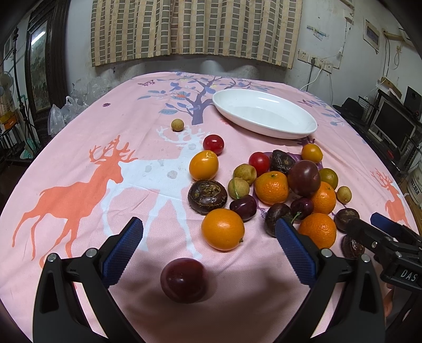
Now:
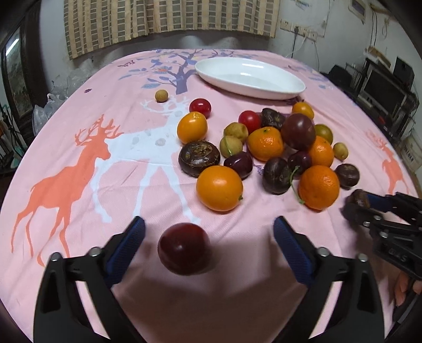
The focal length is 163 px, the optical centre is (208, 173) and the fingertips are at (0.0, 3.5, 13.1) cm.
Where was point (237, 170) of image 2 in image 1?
[241, 214]
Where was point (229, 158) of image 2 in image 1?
[235, 201]
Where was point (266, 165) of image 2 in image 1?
[269, 210]
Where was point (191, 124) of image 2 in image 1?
[203, 163]
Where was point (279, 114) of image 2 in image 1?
[288, 157]
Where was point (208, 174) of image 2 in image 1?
[213, 217]
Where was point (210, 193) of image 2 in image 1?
[213, 234]
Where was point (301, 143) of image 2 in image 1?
[305, 191]
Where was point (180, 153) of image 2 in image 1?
[190, 190]
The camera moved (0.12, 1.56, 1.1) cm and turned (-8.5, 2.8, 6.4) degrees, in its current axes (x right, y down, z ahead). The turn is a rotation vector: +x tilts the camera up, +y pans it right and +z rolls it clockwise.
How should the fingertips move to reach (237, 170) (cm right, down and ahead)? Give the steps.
Same point in image 1: (241, 214)
Lens distortion: too large to triangulate
Depth by eye ≈ 14.9 cm
Right of the camera = (x - centre x) * depth / focal length = (237 - 208) * 14.9 / 163 = 2.7 cm
Down from the camera = (y - centre y) * depth / focal length = (170 - 173) * 14.9 / 163 = -0.3 cm
Offset = (right, down, depth) - fingertips = (2.7, -0.3, 14.9) - (0.0, 3.5, 13.1) = (2.7, -3.8, 1.8) cm
Would the fingertips close on that exact spot? no
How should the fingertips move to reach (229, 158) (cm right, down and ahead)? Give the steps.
Same point in image 1: (235, 201)
Lens distortion: small
Without the rotation = (235, 201) rotated by (8.5, -2.8, -6.4) degrees = (228, 174)
Parallax in y = 174 - 158 = 16 px
Pixels from centre = 174 - 173 = 1 px
Depth = (focal length * move down - pixels from centre * move ahead) / parallax = (163 * 1.56 - 1 * 1.1) / 16 = (254.28 - 1.1) / 16 = 253.18 / 16 = 15.8 cm
Right of the camera = (x - centre x) * depth / focal length = (229 - 208) * 15.8 / 163 = 2.0 cm
Down from the camera = (y - centre y) * depth / focal length = (158 - 173) * 15.8 / 163 = -1.5 cm
Offset = (right, down, depth) - fingertips = (2.0, -1.5, 15.8) - (0.0, 3.5, 13.1) = (2.0, -5.0, 2.7) cm
Would the fingertips close on that exact spot? no
